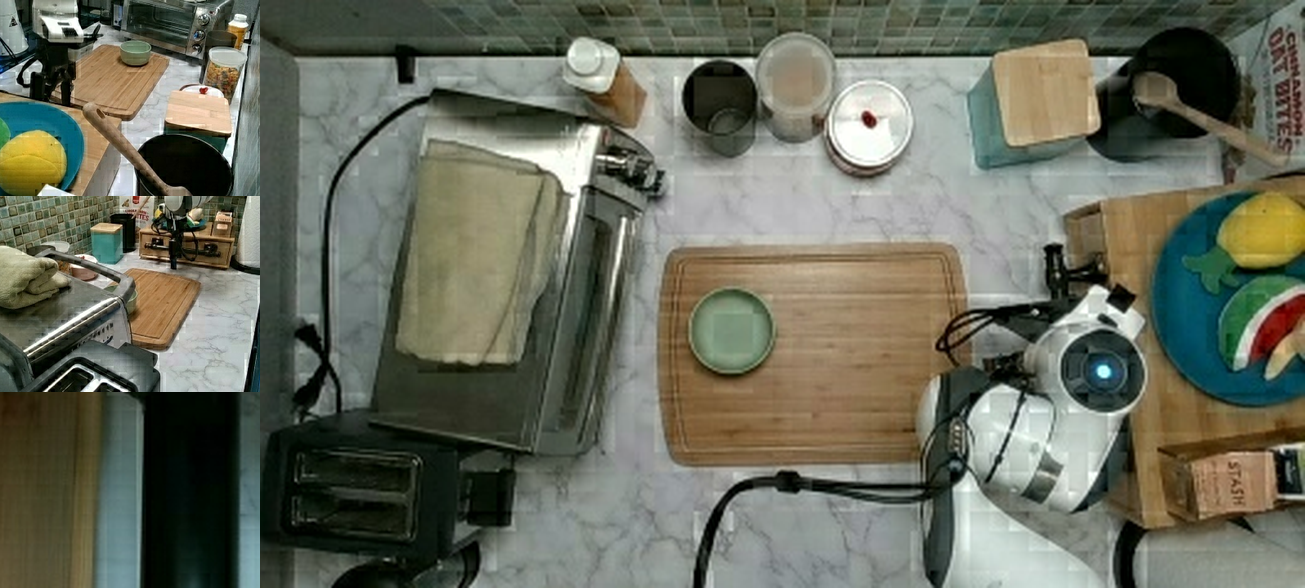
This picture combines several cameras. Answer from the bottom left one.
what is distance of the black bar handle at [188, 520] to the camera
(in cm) 10.9
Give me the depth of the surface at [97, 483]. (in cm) 21.3
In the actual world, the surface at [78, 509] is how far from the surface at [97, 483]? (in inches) 0.7
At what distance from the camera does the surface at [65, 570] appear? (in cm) 18.5
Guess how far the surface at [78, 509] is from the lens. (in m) 0.197
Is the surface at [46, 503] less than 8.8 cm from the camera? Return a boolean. False
